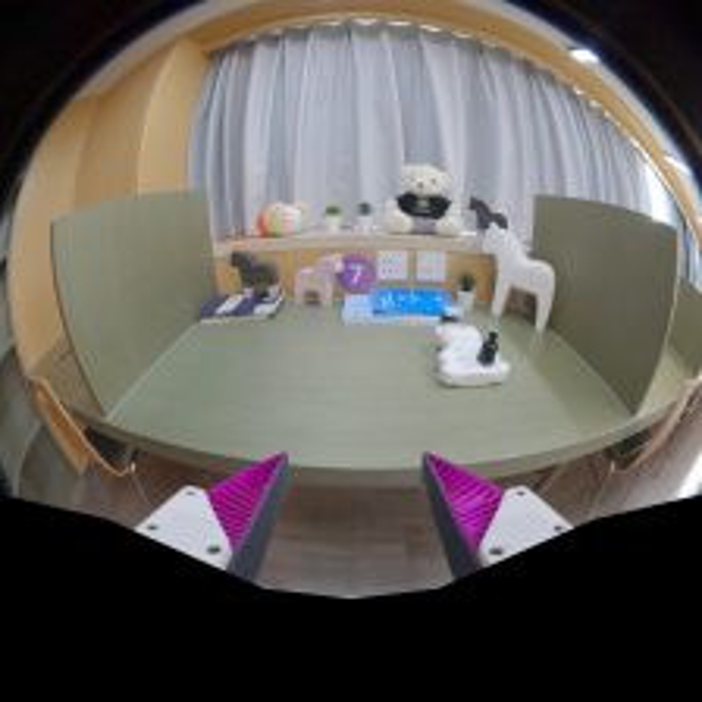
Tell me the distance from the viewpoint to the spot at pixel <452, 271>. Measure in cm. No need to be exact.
76 cm
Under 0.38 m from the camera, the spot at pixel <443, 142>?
no
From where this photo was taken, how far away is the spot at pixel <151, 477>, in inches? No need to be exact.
29 in
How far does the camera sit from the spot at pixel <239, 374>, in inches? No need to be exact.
19 in
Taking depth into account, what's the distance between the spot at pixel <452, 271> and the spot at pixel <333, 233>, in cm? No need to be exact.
38 cm
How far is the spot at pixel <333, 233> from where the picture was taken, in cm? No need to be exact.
79 cm
